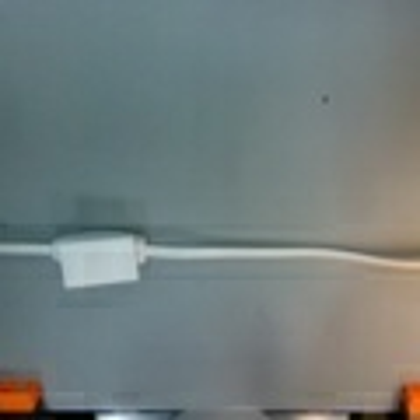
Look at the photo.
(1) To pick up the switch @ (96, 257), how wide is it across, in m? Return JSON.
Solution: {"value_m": 0.034}
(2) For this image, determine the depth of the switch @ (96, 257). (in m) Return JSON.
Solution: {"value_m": 0.319}
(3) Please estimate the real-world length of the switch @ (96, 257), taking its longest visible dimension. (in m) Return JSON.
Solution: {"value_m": 0.050}
